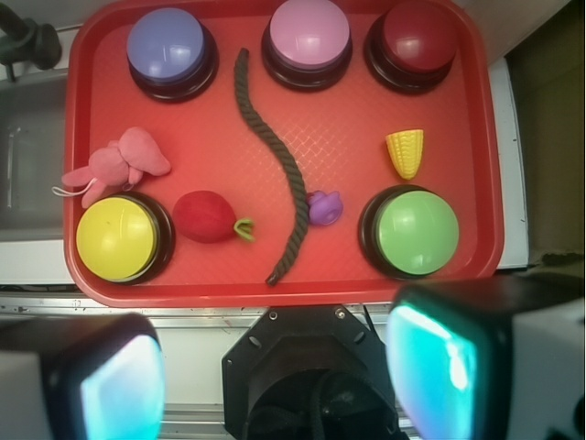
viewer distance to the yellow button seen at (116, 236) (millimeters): 246
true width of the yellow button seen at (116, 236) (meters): 0.068
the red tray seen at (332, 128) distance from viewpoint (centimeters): 28.6
